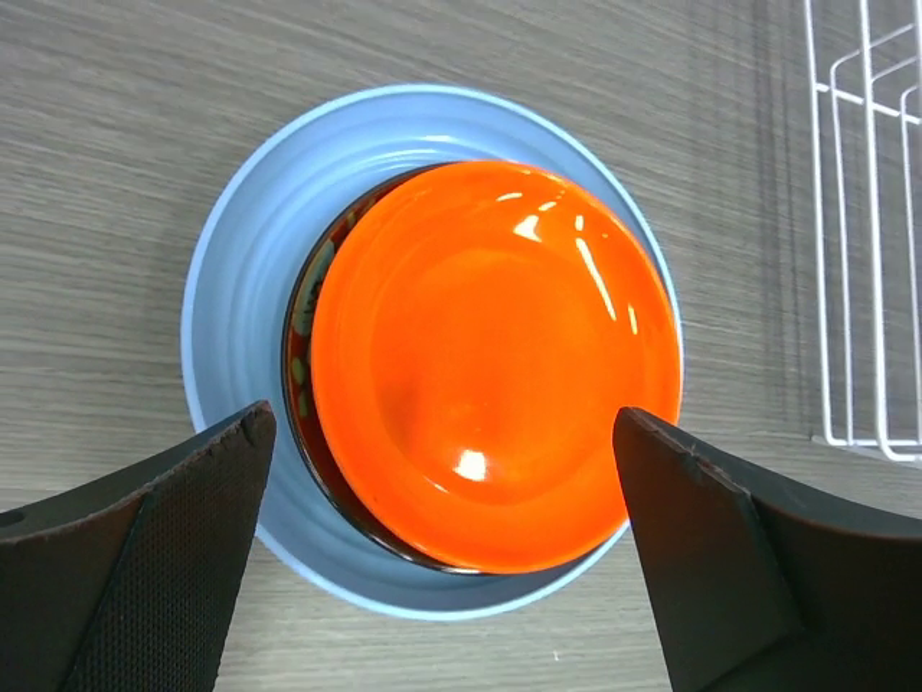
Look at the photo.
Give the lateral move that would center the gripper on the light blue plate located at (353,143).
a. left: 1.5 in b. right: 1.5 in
a
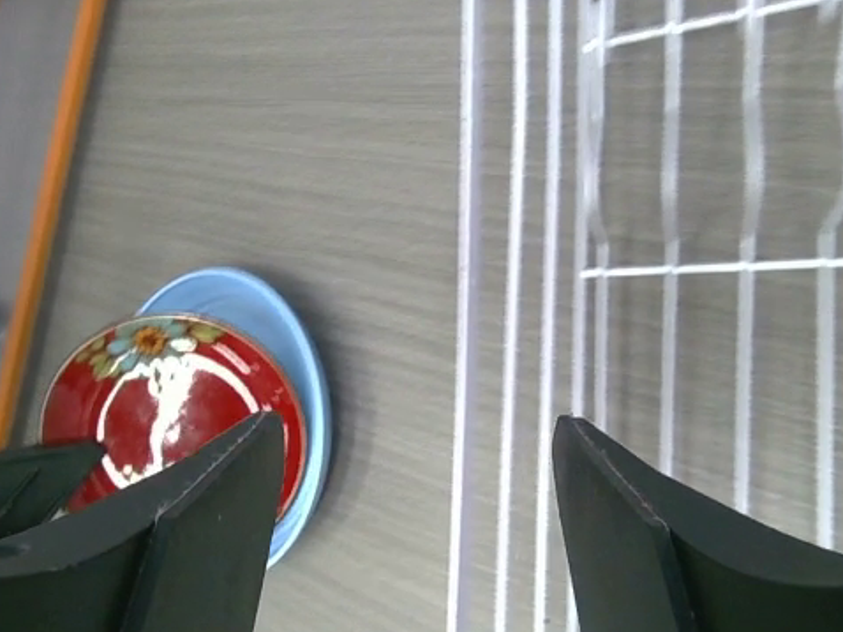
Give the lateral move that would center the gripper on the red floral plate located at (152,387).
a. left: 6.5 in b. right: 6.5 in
a
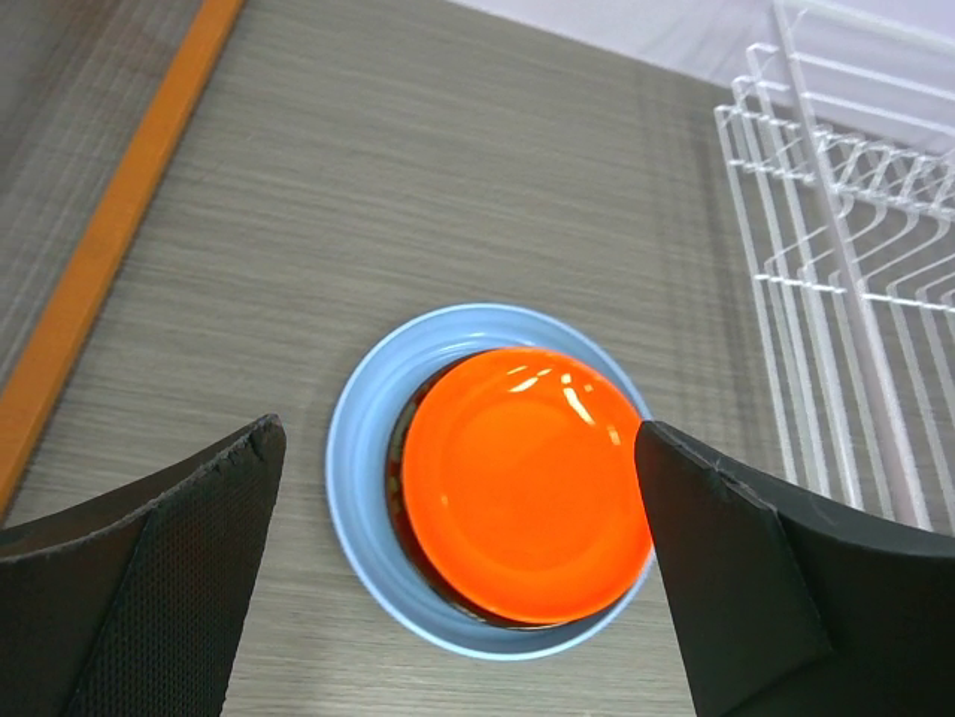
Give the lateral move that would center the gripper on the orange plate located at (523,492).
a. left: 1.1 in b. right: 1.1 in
b
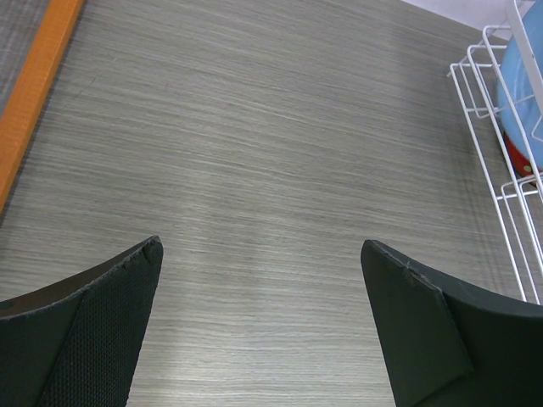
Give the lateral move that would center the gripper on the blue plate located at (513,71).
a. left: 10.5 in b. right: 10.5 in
b
